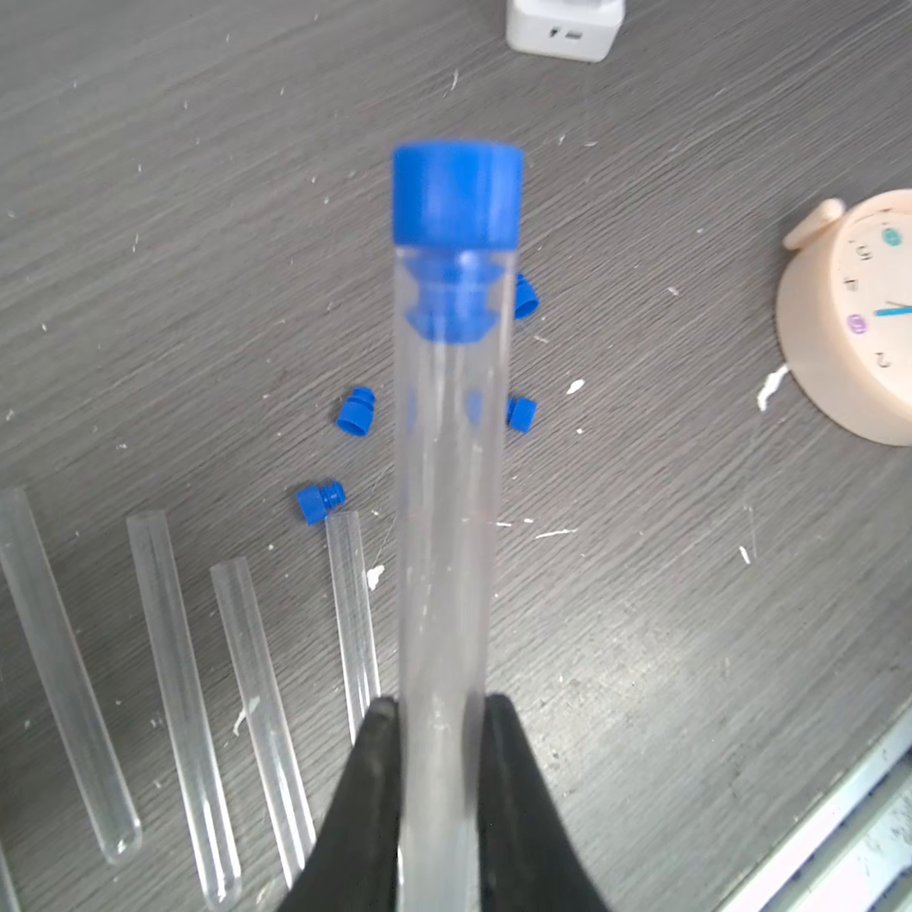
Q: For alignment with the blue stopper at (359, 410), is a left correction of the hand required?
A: Yes
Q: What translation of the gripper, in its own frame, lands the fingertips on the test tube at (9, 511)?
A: Left 18.7 cm, then down 4.1 cm, then forward 12.9 cm
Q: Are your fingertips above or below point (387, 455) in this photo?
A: Below
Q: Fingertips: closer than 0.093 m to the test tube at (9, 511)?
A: No
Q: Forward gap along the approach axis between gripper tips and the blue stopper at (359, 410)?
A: 16.6 cm
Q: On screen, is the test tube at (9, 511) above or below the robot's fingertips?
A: Above
